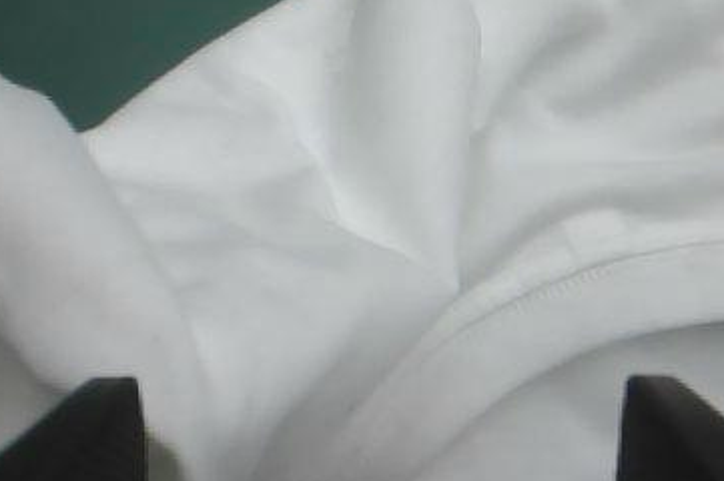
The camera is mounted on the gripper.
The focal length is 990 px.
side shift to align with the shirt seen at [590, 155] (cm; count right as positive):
5.6
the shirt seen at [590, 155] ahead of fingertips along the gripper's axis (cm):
14.9
